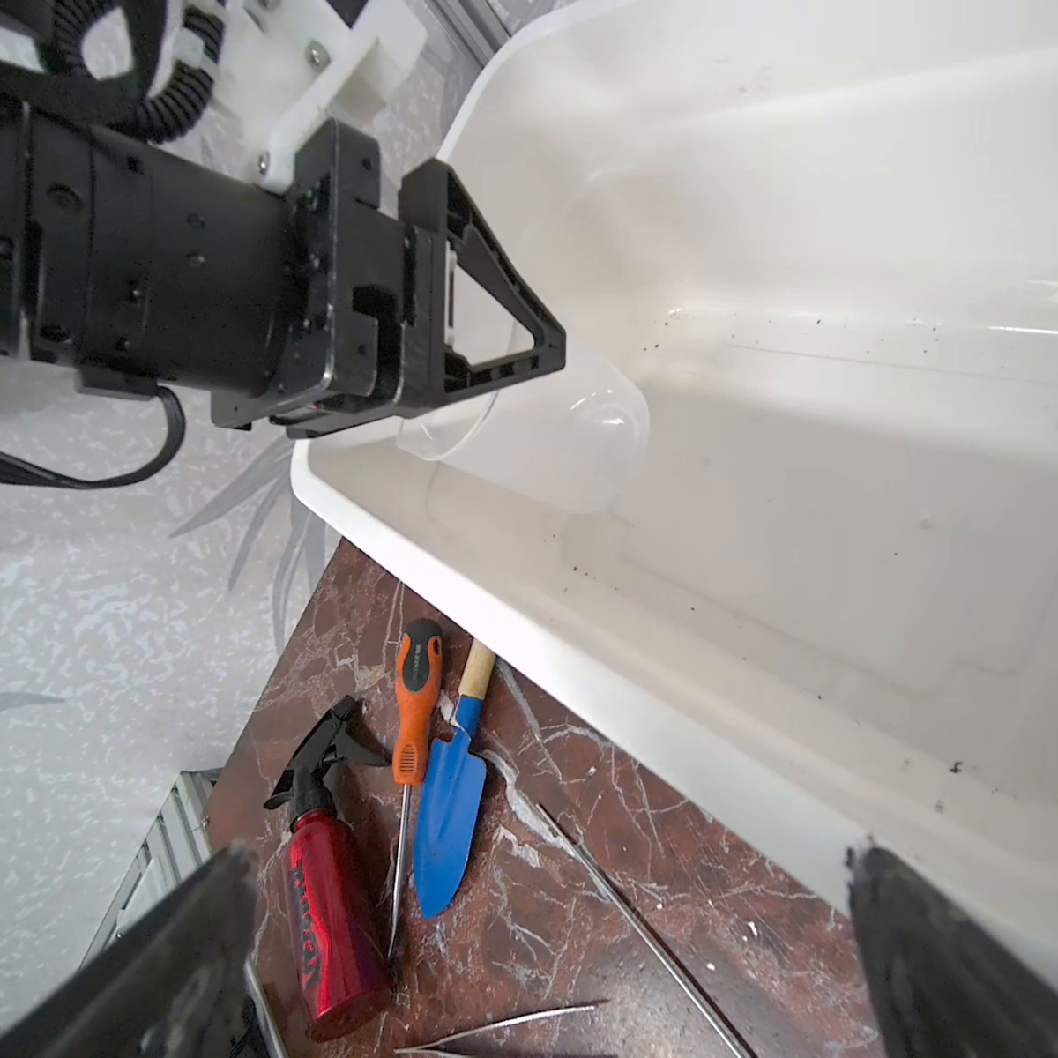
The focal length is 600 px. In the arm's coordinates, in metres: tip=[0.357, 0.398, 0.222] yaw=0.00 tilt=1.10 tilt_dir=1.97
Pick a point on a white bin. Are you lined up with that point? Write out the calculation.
White bin: pixel (987, 589)
Going straight down, the gripper lands at: (855, 870)
Error right in the picture: about 0.074 m
Error up in the picture: about 0.093 m
Picture right, in the arm's axes = (cos(yaw), sin(yaw)) = (cos(0.00), sin(0.00)) = (1.000, 0.000)
Picture up, in the arm's axes = (-sin(yaw), cos(yaw)) = (0.000, 1.000)
Move = error right * picture right + error up * picture up = 0.074 * (1.000, 0.000) + 0.093 * (0.000, 1.000) = (0.074, 0.093) m
Goal = tip + move = (0.357, 0.398) + (0.074, 0.093) = (0.431, 0.491) m
Length of the move = sqrt(0.074^2 + 0.093^2) = 0.119 m
Lined up (within 0.02 m)? 0.119 >= 0.02, so no
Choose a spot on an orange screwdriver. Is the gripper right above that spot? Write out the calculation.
Orange screwdriver: pixel (422, 637)
Going straight down, the gripper lands at: (855, 870)
Error right in the picture: about -0.239 m
Error up in the picture: about 0.136 m
Picture right, in the arm's axes = (cos(yaw), sin(yaw)) = (cos(0.00), sin(0.00)) = (1.000, 0.000)
Picture up, in the arm's axes = (-sin(yaw), cos(yaw)) = (0.000, 1.000)
Move = error right * picture right + error up * picture up = -0.239 * (1.000, 0.000) + 0.136 * (0.000, 1.000) = (-0.239, 0.136) m
Goal = tip + move = (0.357, 0.398) + (-0.239, 0.136) = (0.118, 0.534) m
Length of the move = sqrt((-0.239)^2 + 0.136^2) = 0.275 m
Lined up (within 0.02 m)? 0.275 >= 0.02, so no
